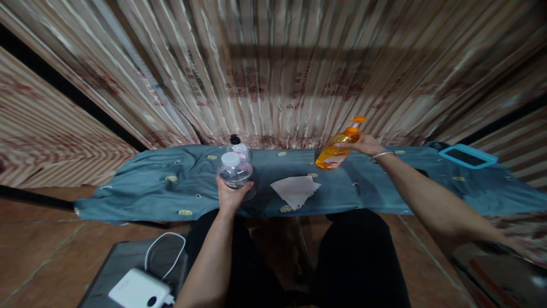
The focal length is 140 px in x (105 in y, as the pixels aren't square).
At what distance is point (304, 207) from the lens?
42.8cm

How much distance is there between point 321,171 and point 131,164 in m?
0.740

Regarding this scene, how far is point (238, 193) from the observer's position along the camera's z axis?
1.103 feet

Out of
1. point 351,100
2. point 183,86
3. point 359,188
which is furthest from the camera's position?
point 351,100

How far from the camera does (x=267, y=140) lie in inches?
44.02

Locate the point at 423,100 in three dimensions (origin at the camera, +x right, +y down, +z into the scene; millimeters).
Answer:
(987, -478, 878)

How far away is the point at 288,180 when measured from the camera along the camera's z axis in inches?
19.77

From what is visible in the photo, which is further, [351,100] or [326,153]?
[351,100]

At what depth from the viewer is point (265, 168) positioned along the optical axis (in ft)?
1.842

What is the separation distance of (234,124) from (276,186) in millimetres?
769

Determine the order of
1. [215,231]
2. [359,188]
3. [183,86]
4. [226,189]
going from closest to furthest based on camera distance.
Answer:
[215,231]
[226,189]
[359,188]
[183,86]

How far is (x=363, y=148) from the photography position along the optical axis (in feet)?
1.203

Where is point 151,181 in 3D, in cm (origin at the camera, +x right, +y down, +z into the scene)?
(-40.7, 11.2, 47.5)

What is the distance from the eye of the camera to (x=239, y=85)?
2.458ft

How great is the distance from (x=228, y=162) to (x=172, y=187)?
329 mm

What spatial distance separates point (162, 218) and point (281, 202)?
37.3cm

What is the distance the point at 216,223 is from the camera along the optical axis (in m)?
0.301

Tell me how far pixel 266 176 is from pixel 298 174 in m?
0.127

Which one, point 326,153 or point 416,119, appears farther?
point 416,119

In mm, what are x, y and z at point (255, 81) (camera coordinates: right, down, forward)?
(-74, -542, 737)

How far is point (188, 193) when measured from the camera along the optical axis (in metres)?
0.454

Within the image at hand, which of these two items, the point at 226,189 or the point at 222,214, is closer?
the point at 222,214

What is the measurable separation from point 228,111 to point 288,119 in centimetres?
42.4
